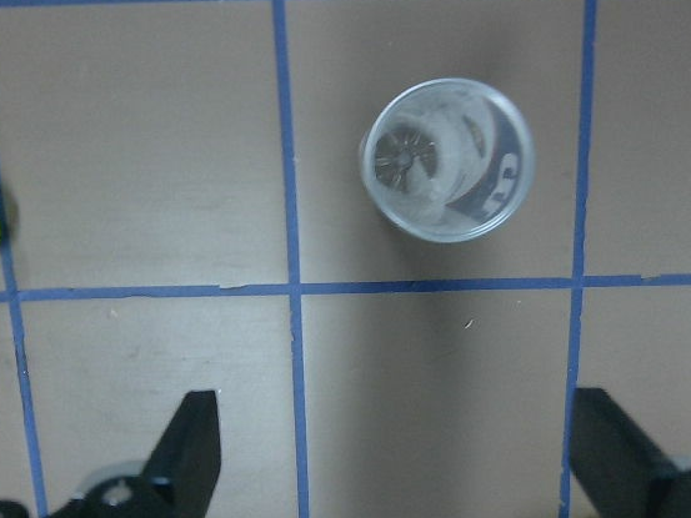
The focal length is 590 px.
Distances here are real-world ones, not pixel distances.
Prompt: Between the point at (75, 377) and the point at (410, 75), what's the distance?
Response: 38.2 centimetres

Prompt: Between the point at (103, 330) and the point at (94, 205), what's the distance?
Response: 10.7 centimetres

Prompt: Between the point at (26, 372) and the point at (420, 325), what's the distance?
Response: 34.4 centimetres

